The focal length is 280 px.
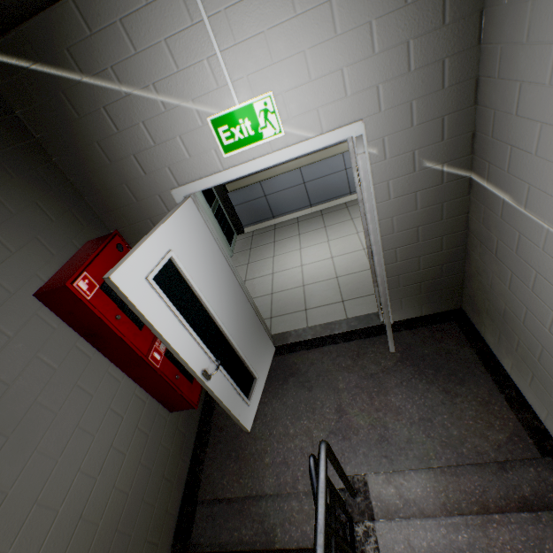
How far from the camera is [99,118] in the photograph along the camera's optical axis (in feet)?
6.49

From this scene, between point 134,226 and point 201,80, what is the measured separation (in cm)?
132

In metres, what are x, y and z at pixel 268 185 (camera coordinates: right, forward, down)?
(-0.16, 5.57, -1.80)

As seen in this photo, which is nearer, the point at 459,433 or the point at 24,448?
the point at 24,448

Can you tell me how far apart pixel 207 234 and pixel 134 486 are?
2024mm

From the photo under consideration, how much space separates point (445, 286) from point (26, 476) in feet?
11.5

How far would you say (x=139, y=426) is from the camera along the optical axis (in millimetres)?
2314

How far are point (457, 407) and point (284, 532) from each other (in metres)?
1.70

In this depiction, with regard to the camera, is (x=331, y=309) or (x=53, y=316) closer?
(x=53, y=316)

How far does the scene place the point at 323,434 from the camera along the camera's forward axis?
2.58m

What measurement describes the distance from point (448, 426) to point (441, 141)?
2213mm

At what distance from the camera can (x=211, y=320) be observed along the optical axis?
2.44 meters

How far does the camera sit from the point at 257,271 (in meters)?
4.93

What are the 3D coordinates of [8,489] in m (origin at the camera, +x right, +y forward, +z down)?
(-1.36, 1.44, 1.08)

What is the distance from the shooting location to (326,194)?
5.67 meters

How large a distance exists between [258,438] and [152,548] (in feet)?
3.57

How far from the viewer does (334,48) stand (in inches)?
67.9

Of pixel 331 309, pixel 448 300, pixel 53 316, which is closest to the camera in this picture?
pixel 53 316

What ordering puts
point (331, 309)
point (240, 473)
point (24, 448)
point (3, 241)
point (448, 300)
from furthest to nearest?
point (331, 309) > point (448, 300) > point (240, 473) > point (3, 241) > point (24, 448)

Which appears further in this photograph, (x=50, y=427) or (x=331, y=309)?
(x=331, y=309)

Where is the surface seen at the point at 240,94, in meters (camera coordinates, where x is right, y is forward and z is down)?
(-0.24, 1.88, -1.22)

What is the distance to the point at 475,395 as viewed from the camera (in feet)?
7.92

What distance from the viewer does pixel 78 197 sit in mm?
2293
